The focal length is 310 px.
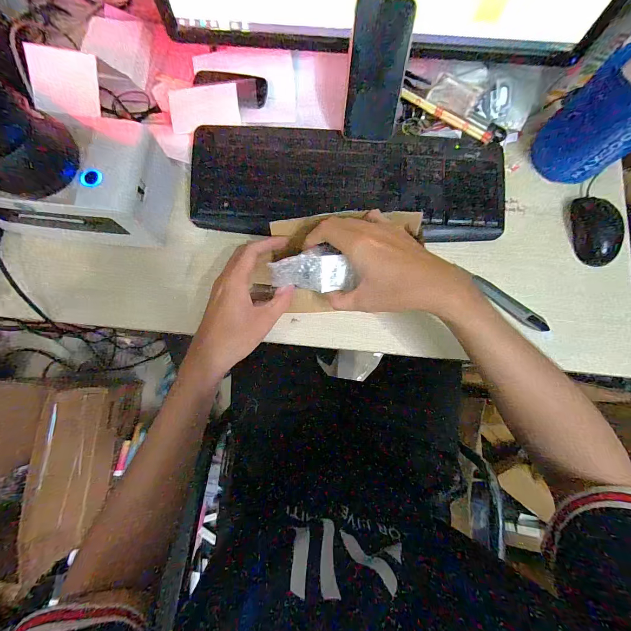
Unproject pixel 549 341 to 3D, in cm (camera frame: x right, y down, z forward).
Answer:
(34.1, 3.8, 45.2)

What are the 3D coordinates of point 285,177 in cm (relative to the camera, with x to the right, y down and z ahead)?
(-4.3, -19.9, 44.5)

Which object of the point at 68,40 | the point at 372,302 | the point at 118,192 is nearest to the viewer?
the point at 372,302

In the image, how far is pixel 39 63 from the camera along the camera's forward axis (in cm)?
36.1

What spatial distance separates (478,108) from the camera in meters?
0.461

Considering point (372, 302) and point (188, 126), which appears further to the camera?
point (188, 126)

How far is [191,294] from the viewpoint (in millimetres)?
440

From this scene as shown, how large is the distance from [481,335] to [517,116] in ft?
1.290

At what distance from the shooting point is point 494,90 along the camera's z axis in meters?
0.446

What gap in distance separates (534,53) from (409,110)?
176mm

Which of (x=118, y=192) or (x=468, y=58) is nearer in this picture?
(x=118, y=192)

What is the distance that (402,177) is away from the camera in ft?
1.465

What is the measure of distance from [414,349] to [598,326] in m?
0.279

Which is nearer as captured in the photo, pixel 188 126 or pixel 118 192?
pixel 118 192

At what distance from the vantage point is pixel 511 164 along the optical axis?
1.579ft

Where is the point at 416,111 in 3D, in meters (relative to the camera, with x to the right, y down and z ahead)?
(0.149, -0.301, 0.457)

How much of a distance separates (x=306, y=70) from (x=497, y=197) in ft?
1.109

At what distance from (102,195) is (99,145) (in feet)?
0.175

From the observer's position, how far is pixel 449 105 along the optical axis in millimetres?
443

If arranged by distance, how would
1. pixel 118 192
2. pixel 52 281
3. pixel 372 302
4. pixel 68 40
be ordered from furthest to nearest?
1. pixel 68 40
2. pixel 52 281
3. pixel 118 192
4. pixel 372 302

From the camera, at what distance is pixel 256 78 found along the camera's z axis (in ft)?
1.512

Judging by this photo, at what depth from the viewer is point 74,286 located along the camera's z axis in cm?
42.7

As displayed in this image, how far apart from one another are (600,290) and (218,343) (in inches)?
21.25
